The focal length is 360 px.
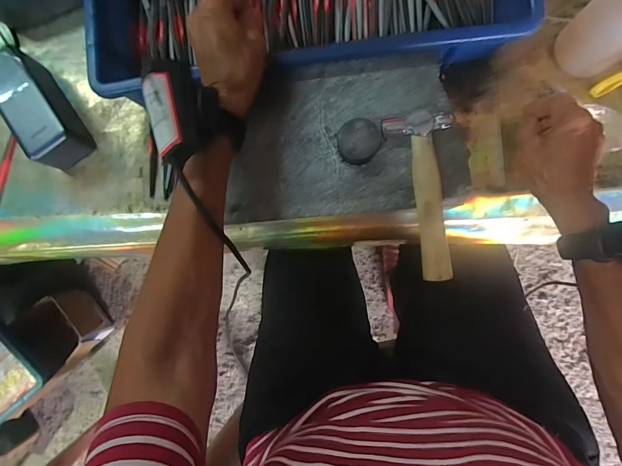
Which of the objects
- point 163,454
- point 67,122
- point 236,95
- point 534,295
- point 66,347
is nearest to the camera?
point 163,454

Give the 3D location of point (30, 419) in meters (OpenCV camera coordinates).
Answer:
(-0.714, 0.475, 0.873)

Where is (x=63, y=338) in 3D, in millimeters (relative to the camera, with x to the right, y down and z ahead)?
(-564, 241, 784)

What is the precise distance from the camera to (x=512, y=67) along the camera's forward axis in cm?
39.1

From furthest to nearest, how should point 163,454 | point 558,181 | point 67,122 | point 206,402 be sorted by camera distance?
1. point 67,122
2. point 558,181
3. point 206,402
4. point 163,454

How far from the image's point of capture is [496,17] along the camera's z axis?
14.40 inches

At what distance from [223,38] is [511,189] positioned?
32.1cm

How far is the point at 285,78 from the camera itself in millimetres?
343

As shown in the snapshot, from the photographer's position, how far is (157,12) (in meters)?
0.37

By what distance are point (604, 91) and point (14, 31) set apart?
2.166 ft

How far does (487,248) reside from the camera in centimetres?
45.2

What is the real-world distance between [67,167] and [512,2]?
49.3 cm

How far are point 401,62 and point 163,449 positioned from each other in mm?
361

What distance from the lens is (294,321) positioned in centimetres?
45.9

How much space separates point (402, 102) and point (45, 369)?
0.89 meters

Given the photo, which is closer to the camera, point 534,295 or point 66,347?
point 534,295

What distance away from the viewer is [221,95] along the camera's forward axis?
0.28m

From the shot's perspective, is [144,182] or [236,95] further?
[144,182]

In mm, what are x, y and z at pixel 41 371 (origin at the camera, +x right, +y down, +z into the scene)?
(-590, 304, 752)

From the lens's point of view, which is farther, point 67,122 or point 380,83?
point 67,122

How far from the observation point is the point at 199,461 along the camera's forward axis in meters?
0.20

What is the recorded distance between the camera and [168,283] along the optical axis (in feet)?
0.80

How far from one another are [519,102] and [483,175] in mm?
84
